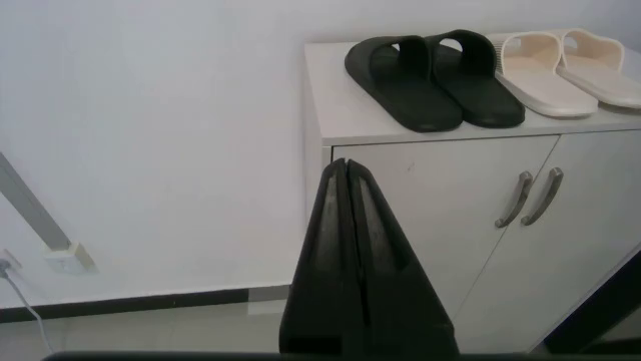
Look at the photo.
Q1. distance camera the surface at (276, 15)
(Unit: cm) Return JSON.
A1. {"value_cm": 47.1}

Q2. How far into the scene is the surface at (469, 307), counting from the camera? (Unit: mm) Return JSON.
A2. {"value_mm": 563}

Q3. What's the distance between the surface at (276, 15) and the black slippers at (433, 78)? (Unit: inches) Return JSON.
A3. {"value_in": 10.0}

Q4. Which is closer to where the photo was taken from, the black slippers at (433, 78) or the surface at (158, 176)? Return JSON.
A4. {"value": "black slippers at (433, 78)"}

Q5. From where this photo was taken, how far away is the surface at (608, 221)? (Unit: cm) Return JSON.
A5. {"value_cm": 43.7}

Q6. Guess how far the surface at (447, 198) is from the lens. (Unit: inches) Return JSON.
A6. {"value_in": 14.1}

